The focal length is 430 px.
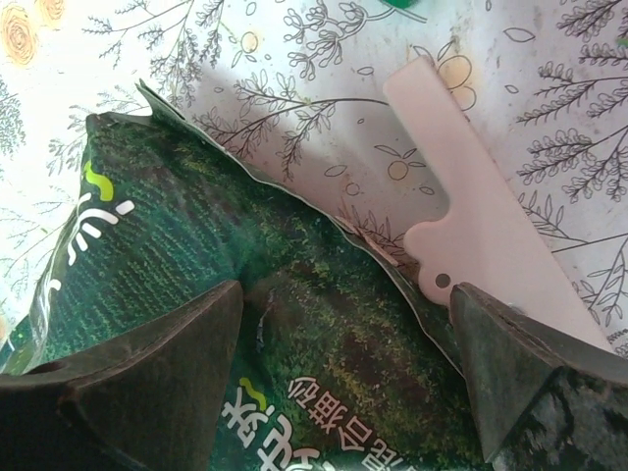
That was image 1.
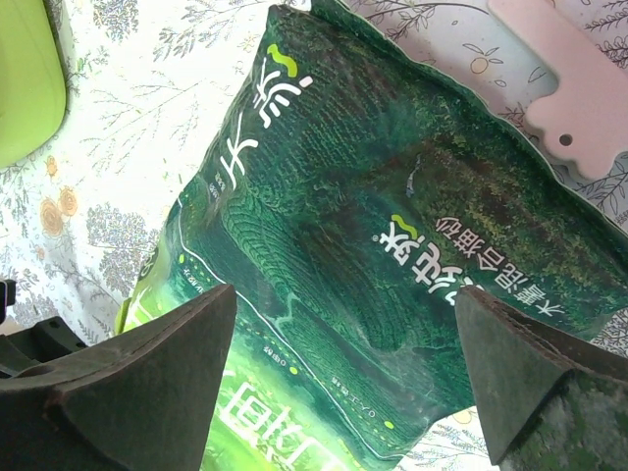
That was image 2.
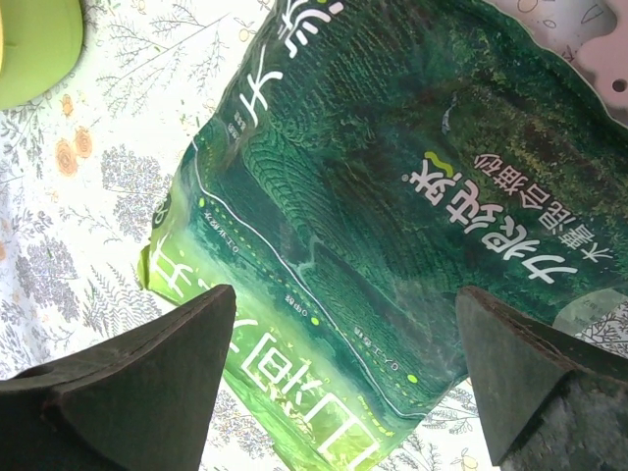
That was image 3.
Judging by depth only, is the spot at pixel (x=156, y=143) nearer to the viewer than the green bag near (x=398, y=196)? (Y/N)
N
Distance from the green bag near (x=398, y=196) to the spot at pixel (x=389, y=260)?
That's roughly 2.6 centimetres.
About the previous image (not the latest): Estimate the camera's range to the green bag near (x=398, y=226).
The camera is 17.2 centimetres from the green bag near (x=398, y=226).
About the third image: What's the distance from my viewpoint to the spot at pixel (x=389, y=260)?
16.8 centimetres from the camera.
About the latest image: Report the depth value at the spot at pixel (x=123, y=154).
39.2 centimetres, roughly.
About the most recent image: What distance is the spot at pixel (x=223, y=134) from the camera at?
Its depth is about 22.9 centimetres.
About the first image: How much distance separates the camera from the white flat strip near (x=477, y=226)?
15.6 centimetres.
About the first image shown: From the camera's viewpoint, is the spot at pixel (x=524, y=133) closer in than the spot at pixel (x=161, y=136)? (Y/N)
Y
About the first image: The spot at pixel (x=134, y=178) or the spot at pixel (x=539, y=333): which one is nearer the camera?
the spot at pixel (x=539, y=333)
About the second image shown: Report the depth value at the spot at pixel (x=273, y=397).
Looks like 23.6 centimetres.
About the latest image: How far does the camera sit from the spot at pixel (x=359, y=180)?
About 17.1 centimetres from the camera.
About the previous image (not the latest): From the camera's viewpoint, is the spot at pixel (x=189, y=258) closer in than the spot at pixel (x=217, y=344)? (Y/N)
N
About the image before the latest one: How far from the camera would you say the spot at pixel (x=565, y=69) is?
The spot at pixel (x=565, y=69) sits about 18.9 centimetres away.
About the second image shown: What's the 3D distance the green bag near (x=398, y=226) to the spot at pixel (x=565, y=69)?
That's roughly 11.2 centimetres.
